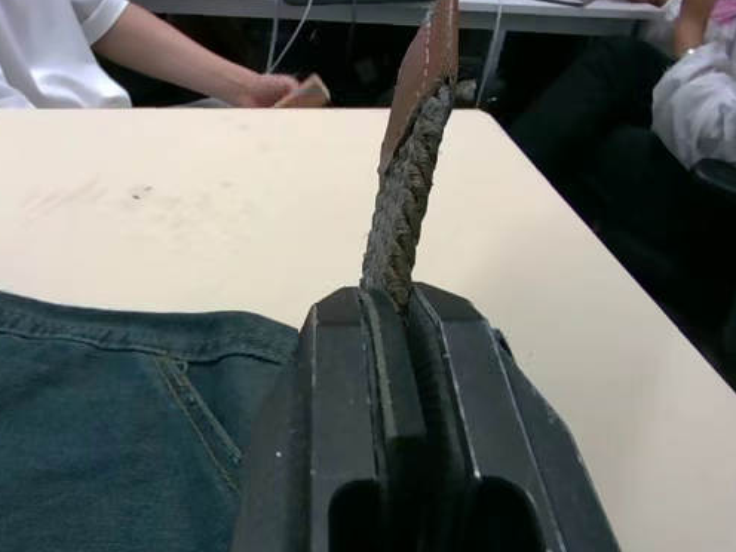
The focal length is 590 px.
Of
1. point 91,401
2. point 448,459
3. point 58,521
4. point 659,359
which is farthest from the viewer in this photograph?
point 659,359

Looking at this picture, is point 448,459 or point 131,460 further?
point 131,460

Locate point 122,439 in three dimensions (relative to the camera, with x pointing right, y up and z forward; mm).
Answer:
(-97, -65, 225)

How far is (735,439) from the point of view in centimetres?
27.6

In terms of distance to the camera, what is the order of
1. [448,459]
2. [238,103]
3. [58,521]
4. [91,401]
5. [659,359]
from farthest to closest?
[238,103]
[659,359]
[91,401]
[58,521]
[448,459]

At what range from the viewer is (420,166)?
0.098 metres

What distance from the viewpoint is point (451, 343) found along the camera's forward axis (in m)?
0.070

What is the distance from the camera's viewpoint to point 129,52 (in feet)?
3.170

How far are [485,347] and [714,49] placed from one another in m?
1.272

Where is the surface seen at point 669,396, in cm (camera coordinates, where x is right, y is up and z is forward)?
(15.1, -6.0, 29.5)

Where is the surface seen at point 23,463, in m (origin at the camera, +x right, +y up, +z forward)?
(-0.129, -0.070, 0.209)

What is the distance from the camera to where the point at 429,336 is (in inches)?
2.88

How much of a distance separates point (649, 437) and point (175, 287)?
255 millimetres

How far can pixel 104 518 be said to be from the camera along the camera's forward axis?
0.197 metres

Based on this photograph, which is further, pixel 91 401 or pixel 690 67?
pixel 690 67

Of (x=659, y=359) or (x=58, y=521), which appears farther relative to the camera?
(x=659, y=359)

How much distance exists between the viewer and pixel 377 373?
0.067m

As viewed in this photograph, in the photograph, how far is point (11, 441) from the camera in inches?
8.50

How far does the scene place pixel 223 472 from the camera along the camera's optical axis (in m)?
0.217

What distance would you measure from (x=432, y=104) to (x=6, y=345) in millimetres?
237

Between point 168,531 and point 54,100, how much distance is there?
2.307 feet

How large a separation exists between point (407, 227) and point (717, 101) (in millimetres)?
1128

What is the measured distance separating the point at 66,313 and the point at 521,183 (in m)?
0.348
